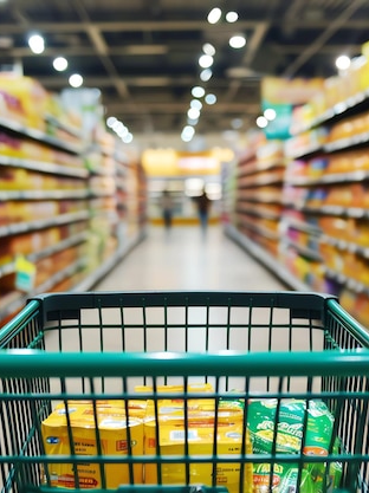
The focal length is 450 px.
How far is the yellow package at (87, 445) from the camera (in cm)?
89.5
